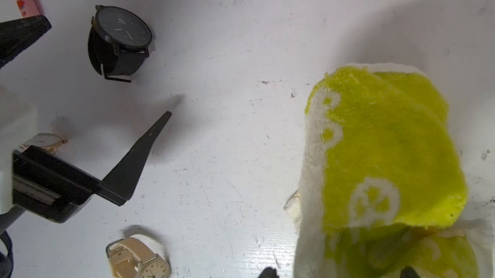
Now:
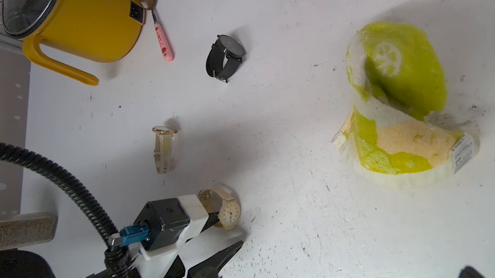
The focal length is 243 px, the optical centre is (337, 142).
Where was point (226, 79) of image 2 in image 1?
[127, 77]
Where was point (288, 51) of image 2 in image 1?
[223, 48]
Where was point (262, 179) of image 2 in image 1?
[190, 233]
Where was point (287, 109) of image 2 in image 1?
[221, 143]
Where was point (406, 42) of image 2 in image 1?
[413, 164]
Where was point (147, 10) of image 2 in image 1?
out of view
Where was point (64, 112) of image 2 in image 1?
out of view
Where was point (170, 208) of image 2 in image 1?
moved
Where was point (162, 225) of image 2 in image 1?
moved
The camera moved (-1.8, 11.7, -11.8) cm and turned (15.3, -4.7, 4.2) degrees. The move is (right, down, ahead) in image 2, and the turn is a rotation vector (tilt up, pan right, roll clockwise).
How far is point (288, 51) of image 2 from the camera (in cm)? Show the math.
Same point in image 1: (223, 48)
Lens distortion: small, but non-square pixels can throw off triangulation
Depth ≈ 36.4 cm
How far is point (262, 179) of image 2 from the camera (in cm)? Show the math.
Same point in image 1: (190, 233)
Lens distortion: small, but non-square pixels can throw off triangulation
Depth ≈ 35.2 cm
